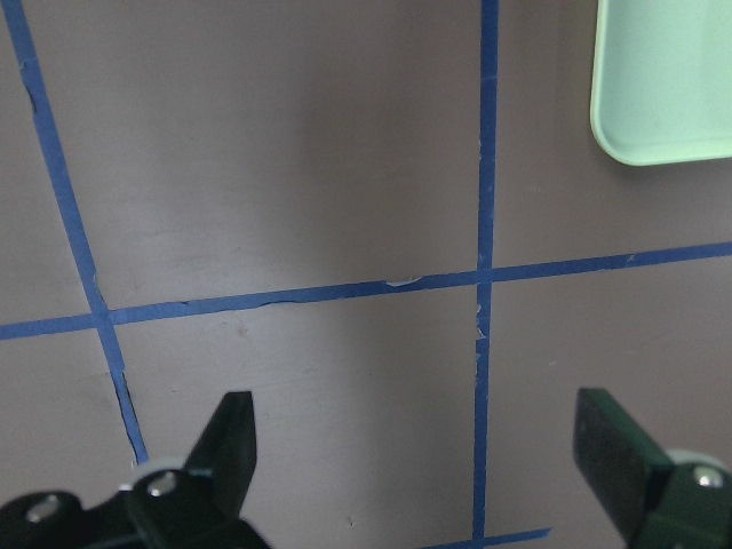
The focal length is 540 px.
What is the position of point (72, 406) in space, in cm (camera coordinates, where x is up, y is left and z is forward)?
(-8.7, 19.6, 34.6)

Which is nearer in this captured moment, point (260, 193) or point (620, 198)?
point (260, 193)

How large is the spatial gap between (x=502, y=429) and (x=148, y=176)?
296mm

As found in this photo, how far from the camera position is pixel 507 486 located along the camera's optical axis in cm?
41.9

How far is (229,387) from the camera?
35.4 cm

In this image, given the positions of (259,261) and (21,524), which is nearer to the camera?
(21,524)

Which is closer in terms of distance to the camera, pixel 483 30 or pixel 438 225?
pixel 483 30

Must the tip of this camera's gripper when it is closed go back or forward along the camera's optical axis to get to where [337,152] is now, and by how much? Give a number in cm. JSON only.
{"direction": "forward", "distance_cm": 14.7}

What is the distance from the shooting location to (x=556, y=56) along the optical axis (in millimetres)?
302

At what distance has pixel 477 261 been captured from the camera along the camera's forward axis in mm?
343

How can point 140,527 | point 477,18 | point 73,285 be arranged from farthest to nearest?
point 73,285 > point 477,18 > point 140,527

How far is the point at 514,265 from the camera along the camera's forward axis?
347 mm

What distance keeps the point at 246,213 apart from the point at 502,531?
0.328 metres

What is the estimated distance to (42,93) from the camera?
0.276m

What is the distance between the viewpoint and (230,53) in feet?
0.920

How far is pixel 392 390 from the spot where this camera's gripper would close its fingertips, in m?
0.216

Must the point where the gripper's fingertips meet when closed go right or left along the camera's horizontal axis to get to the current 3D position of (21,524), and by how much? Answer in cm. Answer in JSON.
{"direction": "left", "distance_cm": 7.0}

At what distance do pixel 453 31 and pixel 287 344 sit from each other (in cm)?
21.2

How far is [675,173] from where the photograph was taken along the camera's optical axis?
0.337m

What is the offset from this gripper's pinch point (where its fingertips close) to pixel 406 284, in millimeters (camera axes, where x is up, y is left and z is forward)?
(31, -9, 183)

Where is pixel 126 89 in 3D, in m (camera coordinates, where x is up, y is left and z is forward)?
(0.096, 0.131, 0.281)

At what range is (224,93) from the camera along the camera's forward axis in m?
0.287

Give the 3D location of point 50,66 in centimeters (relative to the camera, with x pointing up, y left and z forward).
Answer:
(10.5, 16.6, 27.2)

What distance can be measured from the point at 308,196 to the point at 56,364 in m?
0.191

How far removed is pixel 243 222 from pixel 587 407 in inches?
9.10

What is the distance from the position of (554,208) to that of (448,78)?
0.106 metres

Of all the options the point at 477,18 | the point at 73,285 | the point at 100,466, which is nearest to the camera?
the point at 477,18
